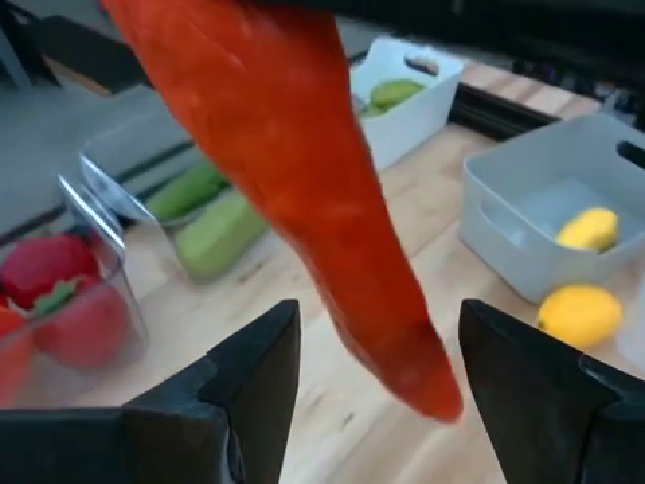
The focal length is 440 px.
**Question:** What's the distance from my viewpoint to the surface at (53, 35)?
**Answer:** It's about 3.174 meters away.

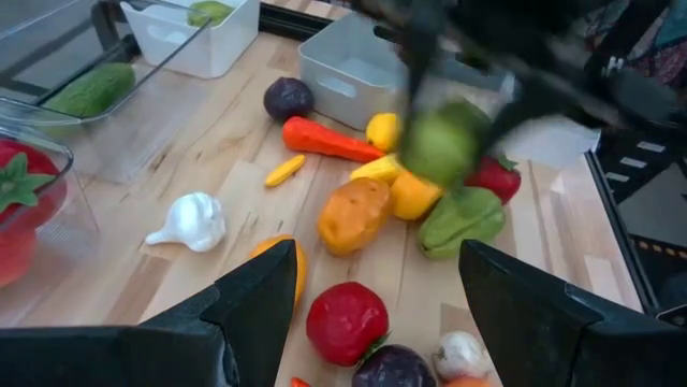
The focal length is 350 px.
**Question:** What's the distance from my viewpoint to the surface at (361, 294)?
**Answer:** It's about 0.280 meters away.

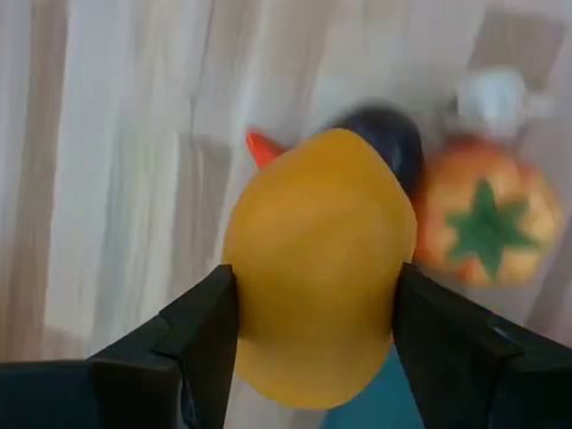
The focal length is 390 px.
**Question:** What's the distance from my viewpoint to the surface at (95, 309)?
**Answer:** It's about 0.306 meters away.

